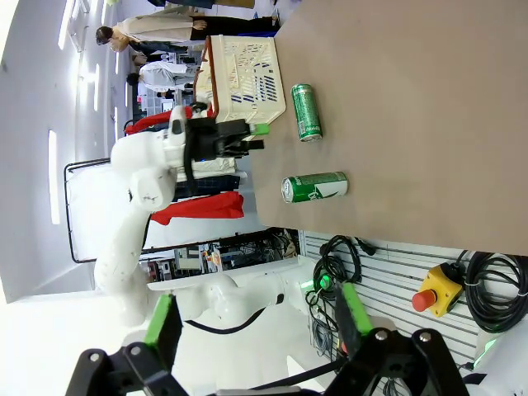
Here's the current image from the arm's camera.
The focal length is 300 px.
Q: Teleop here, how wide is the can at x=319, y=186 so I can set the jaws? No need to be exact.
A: 51 mm
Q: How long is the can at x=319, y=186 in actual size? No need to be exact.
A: 140 mm
